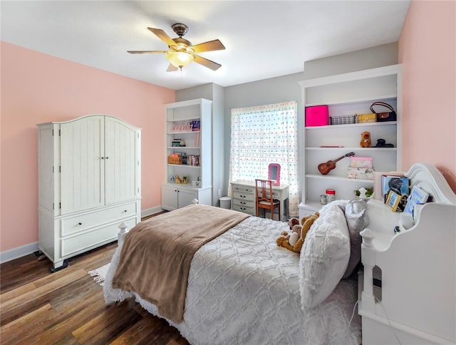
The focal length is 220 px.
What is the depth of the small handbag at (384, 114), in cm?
261.3
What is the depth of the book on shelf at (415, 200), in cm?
124.4
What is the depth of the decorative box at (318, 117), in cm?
300.6
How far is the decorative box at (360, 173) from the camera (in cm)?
286.3
